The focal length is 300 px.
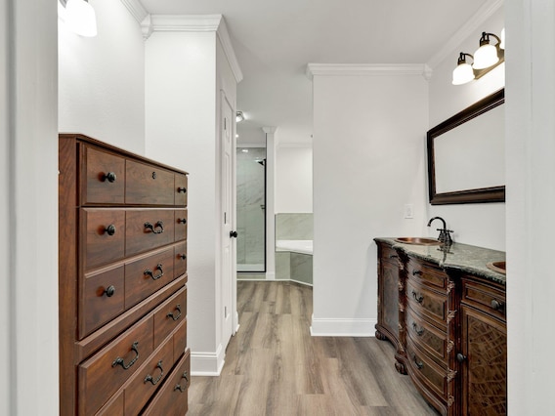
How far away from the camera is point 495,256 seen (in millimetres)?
1714

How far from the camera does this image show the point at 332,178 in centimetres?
284

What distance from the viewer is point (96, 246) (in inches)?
34.0

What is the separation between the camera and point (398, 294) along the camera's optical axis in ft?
7.55

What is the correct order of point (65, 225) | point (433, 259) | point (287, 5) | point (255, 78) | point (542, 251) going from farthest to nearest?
point (255, 78)
point (287, 5)
point (433, 259)
point (65, 225)
point (542, 251)

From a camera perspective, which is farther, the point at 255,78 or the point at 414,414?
the point at 255,78

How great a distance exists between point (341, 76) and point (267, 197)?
262cm

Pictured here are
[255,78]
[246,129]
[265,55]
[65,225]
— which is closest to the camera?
[65,225]

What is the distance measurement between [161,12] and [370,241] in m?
2.52

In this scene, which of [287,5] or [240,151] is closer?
[287,5]

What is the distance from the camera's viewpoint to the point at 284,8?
79.2 inches

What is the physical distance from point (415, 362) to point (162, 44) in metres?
2.80

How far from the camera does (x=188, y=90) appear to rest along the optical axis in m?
2.16

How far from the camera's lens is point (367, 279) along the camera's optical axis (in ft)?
9.22

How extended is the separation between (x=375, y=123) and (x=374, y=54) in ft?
1.98

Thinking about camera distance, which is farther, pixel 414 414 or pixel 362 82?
pixel 362 82

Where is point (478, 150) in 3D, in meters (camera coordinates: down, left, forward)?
(-0.41, -1.45, 2.10)

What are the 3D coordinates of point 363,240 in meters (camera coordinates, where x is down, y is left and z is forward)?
(0.31, -0.84, 2.83)

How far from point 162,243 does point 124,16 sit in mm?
1579

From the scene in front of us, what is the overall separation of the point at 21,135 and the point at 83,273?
1.77 feet

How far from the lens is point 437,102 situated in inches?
105

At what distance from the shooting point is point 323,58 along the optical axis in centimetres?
268

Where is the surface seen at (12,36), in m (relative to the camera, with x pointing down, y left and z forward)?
(-0.22, 0.34, 0.38)
